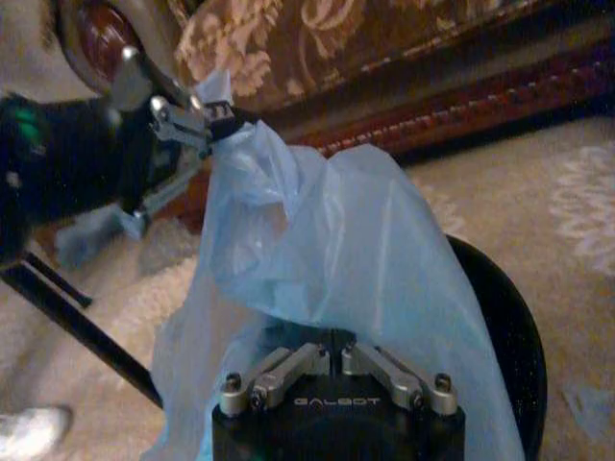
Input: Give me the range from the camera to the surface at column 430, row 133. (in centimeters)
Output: The surface at column 430, row 133 sits about 76.3 cm away.
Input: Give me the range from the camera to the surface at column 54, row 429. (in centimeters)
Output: The surface at column 54, row 429 sits about 62.9 cm away.
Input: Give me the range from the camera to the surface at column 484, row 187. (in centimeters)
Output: The surface at column 484, row 187 sits about 72.0 cm away.
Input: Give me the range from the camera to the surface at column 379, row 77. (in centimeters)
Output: The surface at column 379, row 77 sits about 73.0 cm away.
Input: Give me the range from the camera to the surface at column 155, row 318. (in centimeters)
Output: The surface at column 155, row 318 sits about 82.3 cm away.
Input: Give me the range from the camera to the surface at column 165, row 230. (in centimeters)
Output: The surface at column 165, row 230 sits about 114.6 cm away.
